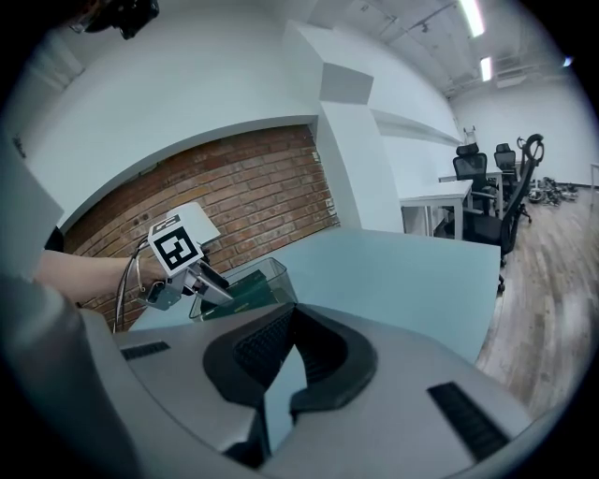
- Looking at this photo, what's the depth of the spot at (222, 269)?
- 27.2 inches or so.
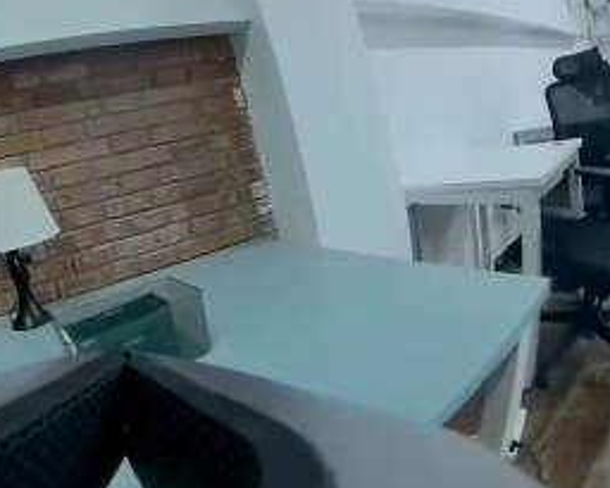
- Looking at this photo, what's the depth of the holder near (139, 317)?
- 18.1 inches or so.
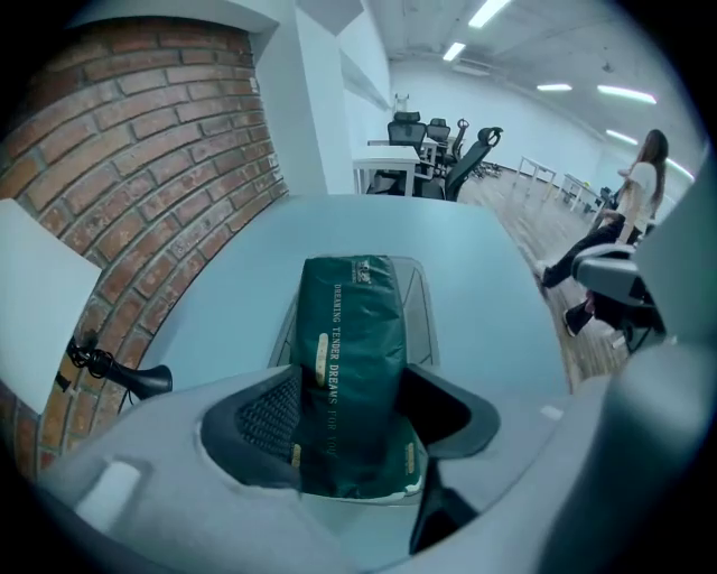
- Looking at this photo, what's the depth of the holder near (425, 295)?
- 6.3 inches or so.
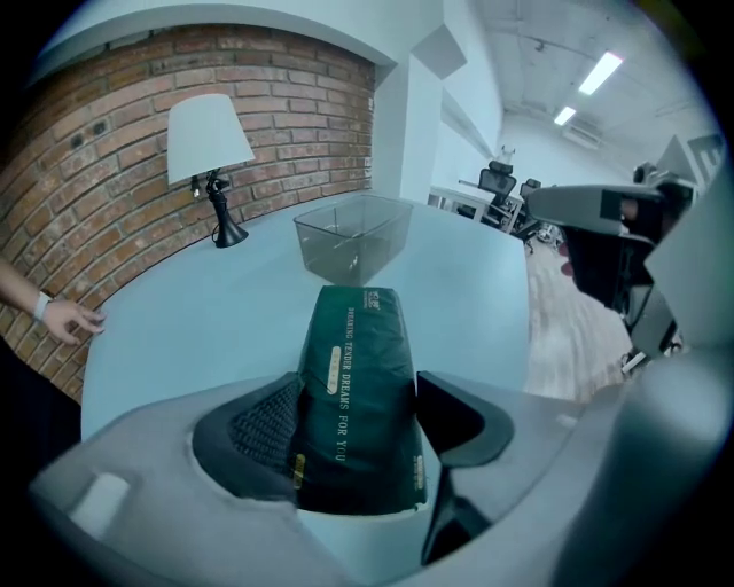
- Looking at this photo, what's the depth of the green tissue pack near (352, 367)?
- 3.7 inches or so.
